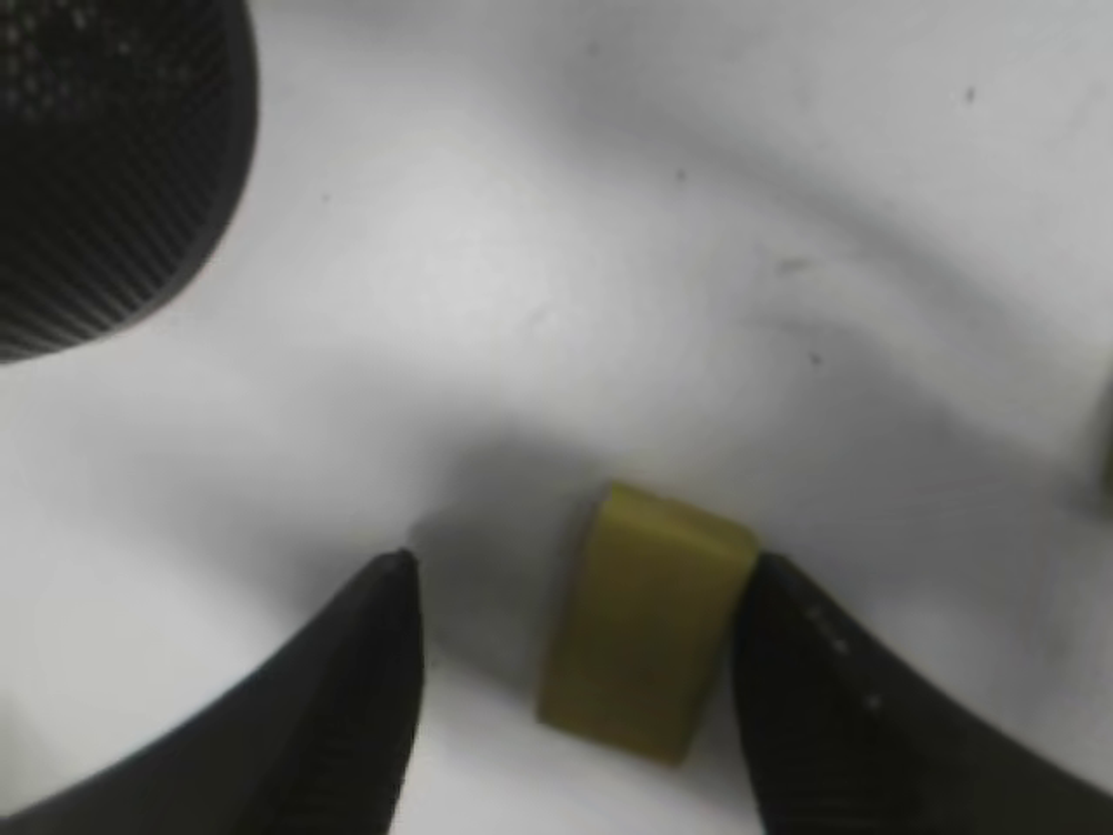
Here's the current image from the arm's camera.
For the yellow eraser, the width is 2 cm.
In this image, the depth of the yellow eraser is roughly 12 cm.
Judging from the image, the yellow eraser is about 4 cm long.
